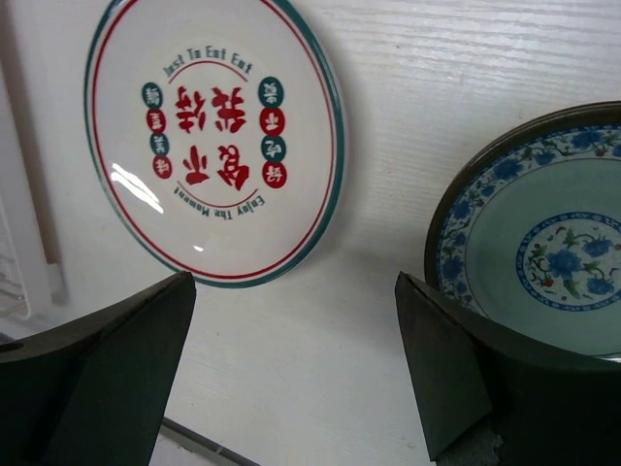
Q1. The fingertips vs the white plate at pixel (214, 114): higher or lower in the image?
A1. lower

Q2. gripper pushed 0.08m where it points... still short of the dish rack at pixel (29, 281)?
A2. yes

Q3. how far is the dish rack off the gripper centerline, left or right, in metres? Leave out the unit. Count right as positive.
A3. -0.266

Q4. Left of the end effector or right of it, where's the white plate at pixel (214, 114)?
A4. left

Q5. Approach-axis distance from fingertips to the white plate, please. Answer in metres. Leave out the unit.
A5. 0.138

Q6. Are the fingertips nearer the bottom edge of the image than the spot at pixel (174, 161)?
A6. yes

